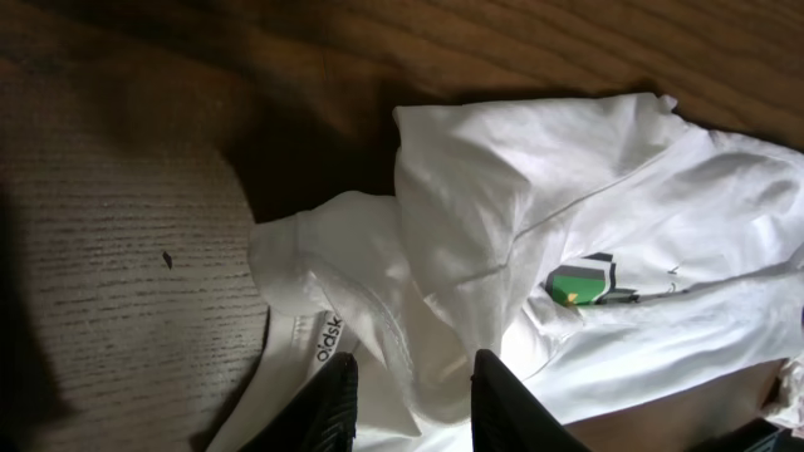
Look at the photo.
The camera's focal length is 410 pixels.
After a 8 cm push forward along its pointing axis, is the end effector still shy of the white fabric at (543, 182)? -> Yes.
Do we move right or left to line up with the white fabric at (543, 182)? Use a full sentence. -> To bring the tool in line with the white fabric at (543, 182), nudge it right.
